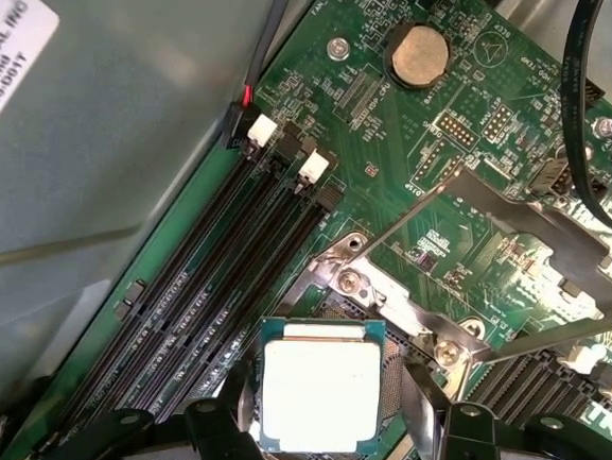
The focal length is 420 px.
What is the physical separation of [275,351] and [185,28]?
10.0cm

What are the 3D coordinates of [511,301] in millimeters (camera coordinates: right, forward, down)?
(78, 158, 27)

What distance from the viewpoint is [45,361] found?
152 millimetres

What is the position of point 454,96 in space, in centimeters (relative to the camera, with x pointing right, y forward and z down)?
(5.3, 15.2, -4.8)

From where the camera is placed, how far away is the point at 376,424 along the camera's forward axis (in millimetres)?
148

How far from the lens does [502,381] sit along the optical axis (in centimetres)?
15.7

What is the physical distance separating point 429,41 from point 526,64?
0.038m

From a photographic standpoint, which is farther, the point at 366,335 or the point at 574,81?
the point at 366,335

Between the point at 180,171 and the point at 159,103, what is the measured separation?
0.168 feet

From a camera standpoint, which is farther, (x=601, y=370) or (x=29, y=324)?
(x=601, y=370)

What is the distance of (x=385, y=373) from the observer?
0.510 feet

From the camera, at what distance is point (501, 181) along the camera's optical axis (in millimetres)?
155

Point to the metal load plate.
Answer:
(510, 223)

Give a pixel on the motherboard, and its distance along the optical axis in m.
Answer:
(382, 143), 0.152 m

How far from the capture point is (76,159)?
0.077m

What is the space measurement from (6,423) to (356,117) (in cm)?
16.9

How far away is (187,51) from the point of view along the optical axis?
90 millimetres

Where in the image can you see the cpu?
[319,396]

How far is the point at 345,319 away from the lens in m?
0.151

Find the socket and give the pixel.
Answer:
(395, 392)
